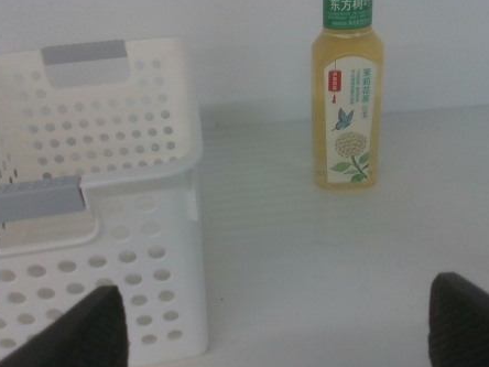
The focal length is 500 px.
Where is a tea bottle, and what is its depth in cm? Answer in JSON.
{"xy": [347, 94], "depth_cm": 42.0}
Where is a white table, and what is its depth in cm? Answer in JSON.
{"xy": [465, 209], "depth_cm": 42.8}
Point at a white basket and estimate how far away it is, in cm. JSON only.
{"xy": [58, 209], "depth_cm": 21.5}
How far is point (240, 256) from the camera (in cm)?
39.6
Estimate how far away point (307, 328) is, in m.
0.324
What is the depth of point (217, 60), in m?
0.576
